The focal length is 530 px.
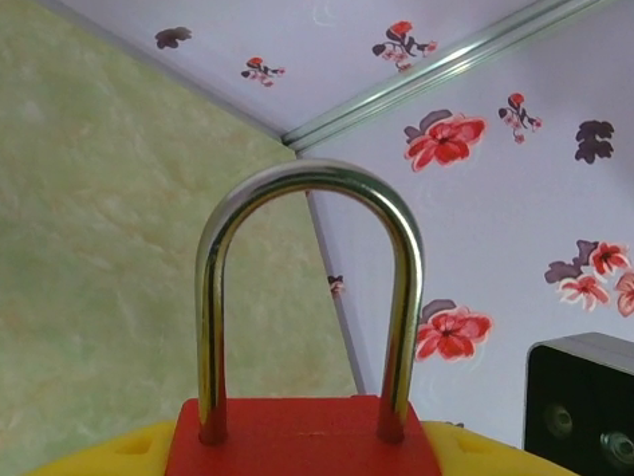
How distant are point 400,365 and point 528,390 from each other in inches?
3.74

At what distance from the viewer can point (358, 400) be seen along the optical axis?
8.5 centimetres

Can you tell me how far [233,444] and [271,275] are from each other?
1.865ft

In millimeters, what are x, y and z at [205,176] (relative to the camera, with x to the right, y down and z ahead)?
(-126, -69, 593)

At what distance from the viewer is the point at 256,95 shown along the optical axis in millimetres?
746

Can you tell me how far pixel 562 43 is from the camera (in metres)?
0.723

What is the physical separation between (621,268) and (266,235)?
440 mm

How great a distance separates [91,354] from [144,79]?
1.021 feet

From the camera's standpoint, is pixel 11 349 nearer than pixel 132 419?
Yes

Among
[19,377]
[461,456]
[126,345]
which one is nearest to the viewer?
[461,456]

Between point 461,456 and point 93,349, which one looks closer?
point 461,456

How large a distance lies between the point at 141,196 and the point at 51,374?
19.5cm

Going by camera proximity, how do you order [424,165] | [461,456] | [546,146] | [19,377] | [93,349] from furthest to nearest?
[424,165] → [546,146] → [93,349] → [19,377] → [461,456]

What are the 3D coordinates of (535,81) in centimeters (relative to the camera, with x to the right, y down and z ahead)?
(29.6, -21.3, 73.3)

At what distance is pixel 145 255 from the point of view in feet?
1.509

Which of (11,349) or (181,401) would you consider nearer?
(11,349)

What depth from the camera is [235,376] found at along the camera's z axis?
509mm

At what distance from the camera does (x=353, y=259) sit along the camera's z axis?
2.688 ft

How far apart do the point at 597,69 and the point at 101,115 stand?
0.612 meters

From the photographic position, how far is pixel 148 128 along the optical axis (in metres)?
0.529

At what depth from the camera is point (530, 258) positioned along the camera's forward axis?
0.706 metres

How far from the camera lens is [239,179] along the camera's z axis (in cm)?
65.6

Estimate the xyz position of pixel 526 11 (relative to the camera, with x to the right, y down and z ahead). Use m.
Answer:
(0.280, -0.304, 0.725)
